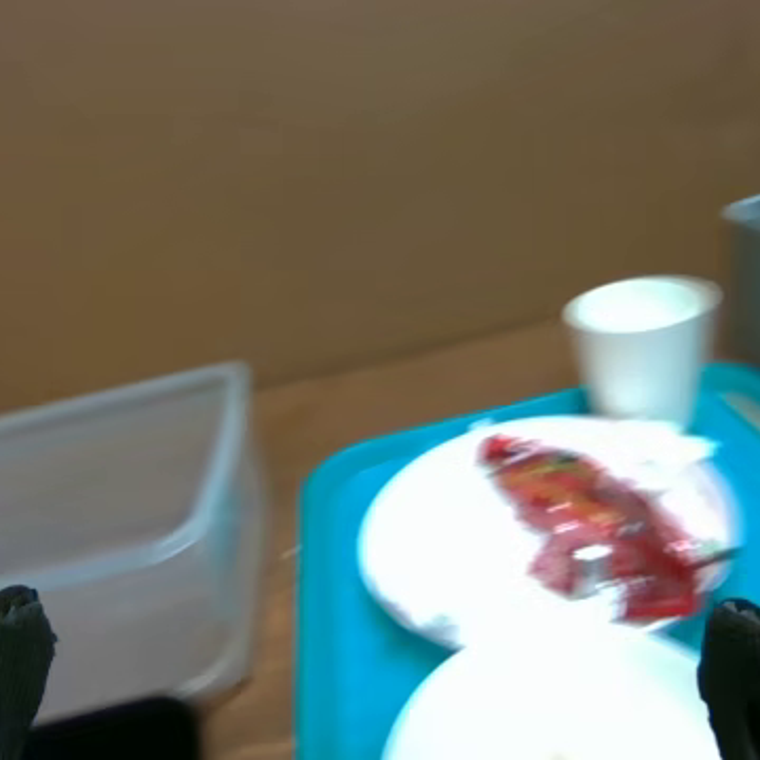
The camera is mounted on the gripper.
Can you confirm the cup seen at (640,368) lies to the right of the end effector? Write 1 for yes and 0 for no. 1
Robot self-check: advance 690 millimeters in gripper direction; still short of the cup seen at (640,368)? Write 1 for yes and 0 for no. 0
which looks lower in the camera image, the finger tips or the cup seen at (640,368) the finger tips
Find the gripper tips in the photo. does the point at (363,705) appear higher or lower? lower
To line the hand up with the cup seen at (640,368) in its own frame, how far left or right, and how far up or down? right 149 millimeters, down 91 millimeters
